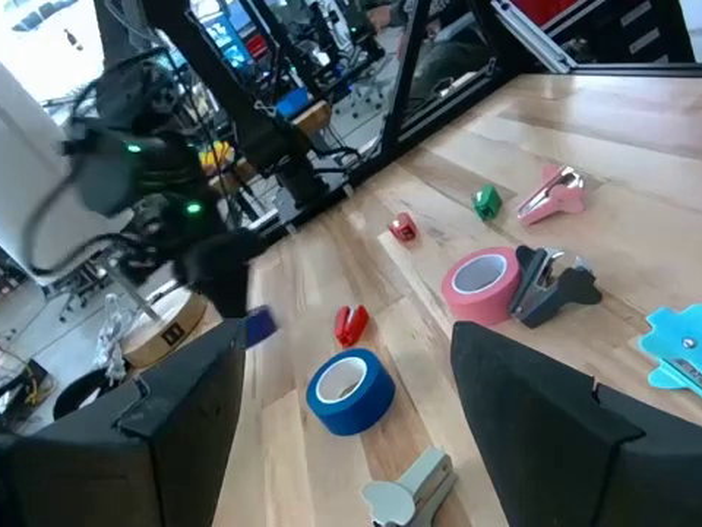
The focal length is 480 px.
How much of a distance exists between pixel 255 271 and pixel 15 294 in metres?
4.804

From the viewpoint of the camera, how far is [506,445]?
0.086 meters

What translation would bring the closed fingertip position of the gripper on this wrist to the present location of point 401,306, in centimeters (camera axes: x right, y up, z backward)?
(4.3, -1.8, -31.7)

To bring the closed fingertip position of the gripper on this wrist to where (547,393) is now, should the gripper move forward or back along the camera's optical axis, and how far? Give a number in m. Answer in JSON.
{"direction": "back", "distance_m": 0.035}

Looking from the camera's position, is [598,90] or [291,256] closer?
[598,90]

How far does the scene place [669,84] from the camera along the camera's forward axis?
48.0cm

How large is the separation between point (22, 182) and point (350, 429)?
48.5 cm

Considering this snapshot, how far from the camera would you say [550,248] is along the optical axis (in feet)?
1.253

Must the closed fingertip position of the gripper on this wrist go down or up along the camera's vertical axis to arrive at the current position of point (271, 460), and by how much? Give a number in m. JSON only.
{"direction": "down", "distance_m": 0.132}

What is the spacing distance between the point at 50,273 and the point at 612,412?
25.73 inches

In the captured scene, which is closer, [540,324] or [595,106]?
[540,324]

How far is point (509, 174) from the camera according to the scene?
1.677 feet

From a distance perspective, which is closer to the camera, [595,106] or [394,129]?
[595,106]

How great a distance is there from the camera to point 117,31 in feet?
1.525

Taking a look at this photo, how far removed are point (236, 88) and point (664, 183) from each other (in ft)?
1.695

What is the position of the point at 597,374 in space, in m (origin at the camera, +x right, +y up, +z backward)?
(0.136, -0.061, -0.273)

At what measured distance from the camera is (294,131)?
71.5 centimetres

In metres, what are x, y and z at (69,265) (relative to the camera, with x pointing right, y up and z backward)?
(-0.358, -0.003, -0.571)

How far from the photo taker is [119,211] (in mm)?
371

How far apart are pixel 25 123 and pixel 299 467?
50.6 centimetres

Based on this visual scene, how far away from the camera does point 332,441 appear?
34.0 centimetres

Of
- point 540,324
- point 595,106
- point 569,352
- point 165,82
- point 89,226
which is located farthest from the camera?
point 89,226

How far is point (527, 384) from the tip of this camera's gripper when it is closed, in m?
0.041

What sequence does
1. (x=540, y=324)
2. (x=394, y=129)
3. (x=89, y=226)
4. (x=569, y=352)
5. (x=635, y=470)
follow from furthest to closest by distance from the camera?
(x=394, y=129) > (x=89, y=226) > (x=540, y=324) > (x=569, y=352) > (x=635, y=470)

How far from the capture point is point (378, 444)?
316 mm

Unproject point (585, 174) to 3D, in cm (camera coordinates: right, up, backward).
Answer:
(20.5, 7.8, -43.3)

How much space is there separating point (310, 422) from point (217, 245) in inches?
6.33
